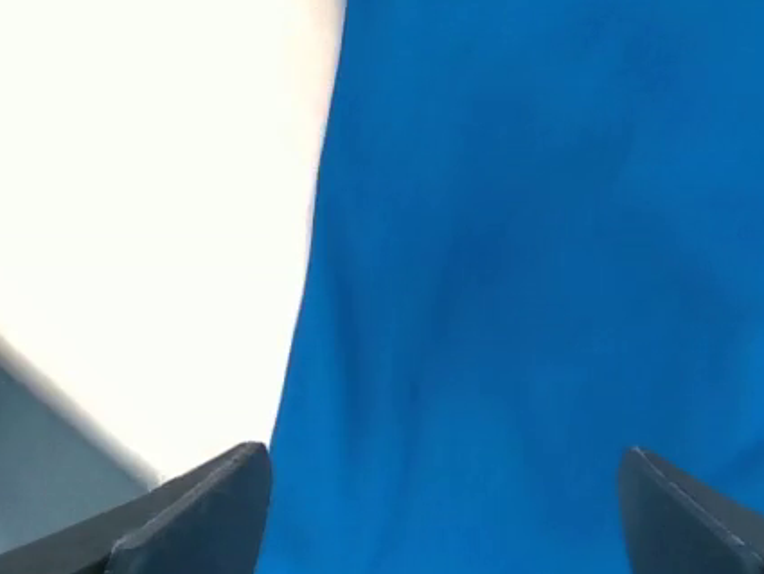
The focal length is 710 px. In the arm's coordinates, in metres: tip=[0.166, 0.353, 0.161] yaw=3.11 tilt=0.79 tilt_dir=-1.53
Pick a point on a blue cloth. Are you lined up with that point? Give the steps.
Blue cloth: at (687, 206)
Going straight down, the gripper lands at: (469, 395)
Error right in the picture ~ 0.086 m
Error up in the picture ~ 0.077 m
Picture right, in the arm's axes = (cos(yaw), sin(yaw)) = (cos(3.11), sin(3.11)) = (-1.000, 0.032)
Picture up, in the arm's axes = (-sin(yaw), cos(yaw)) = (-0.032, -1.000)
Move = error right * picture right + error up * picture up = 0.086 * (-1.000, 0.032) + 0.077 * (-0.032, -1.000) = (-0.088, -0.074) m
Goal = tip + move = (0.166, 0.353) + (-0.088, -0.074) = (0.078, 0.279) m
Length of the move = sqrt((-0.088)**2 + (-0.074)**2) = 0.115 m
Lined up (within 0.02 m)? 0.115 >= 0.02, so no
